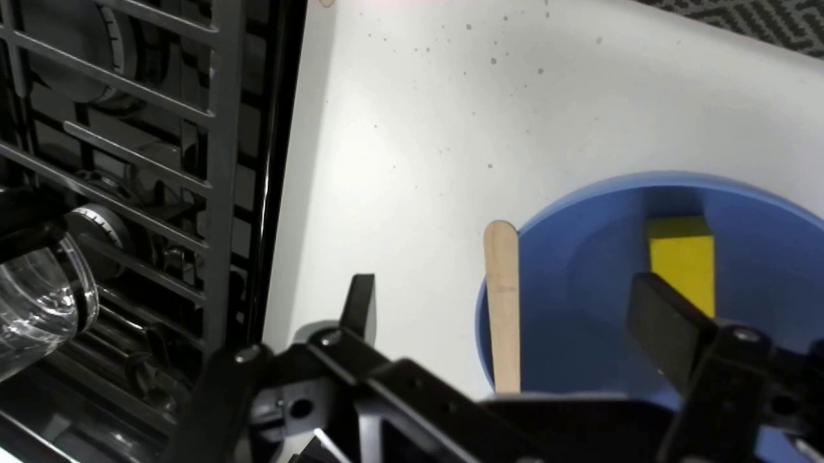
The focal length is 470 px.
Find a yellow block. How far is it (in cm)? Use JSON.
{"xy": [685, 267], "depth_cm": 23.6}
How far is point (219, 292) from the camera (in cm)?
37.1
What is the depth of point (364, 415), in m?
0.10
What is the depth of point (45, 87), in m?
0.40
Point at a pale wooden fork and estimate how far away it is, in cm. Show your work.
Location: (501, 251)
Edge pixels: (488, 307), (520, 306)
Size in pixels = √((520 − 488)² + (307 − 306)²) = 32 px
Real size ≈ 1.5 cm
Distance = focal length × real size / size in pixels = 470 × 1.5 / 32 = 22.0 cm
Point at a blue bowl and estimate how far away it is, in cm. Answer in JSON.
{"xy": [579, 283], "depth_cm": 28.9}
